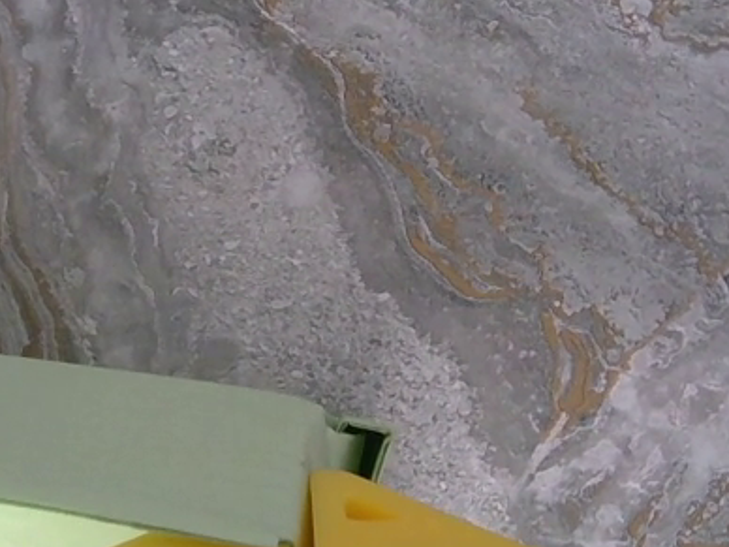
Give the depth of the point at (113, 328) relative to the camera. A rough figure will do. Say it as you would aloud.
Twenty-one centimetres.

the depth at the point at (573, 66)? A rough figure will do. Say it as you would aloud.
Twenty-two centimetres.

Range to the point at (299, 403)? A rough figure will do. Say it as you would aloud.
Ten centimetres.

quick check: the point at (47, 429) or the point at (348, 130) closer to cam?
The point at (47, 429).

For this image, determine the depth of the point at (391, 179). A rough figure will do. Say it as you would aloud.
Twenty-two centimetres.

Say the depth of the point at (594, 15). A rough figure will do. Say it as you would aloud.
Twenty-two centimetres.

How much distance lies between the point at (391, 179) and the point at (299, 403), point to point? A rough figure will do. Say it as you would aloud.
Thirteen centimetres.

